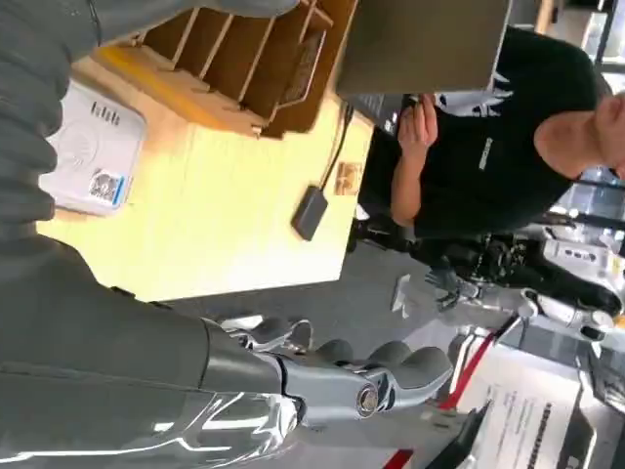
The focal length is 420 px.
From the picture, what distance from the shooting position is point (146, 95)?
1.279ft

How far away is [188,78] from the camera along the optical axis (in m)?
0.308

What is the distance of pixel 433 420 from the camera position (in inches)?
54.68

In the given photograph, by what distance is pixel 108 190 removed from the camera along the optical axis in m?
0.348

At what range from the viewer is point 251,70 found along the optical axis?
0.322 m

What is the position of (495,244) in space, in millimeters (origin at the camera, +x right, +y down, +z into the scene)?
(933, 52, 2094)

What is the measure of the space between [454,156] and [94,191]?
797 millimetres

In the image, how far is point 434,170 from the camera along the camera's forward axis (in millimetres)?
972

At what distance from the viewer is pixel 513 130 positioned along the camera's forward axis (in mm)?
896

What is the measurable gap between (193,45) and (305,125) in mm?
111

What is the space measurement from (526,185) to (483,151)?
0.118 meters

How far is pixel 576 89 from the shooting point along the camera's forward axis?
33.14 inches

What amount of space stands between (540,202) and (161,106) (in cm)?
82.2

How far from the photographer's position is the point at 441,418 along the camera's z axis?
4.566 feet

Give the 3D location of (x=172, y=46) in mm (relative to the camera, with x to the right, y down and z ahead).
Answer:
(-94, -127, 292)

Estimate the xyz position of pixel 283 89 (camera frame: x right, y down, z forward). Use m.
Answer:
(-0.022, -0.115, 0.336)
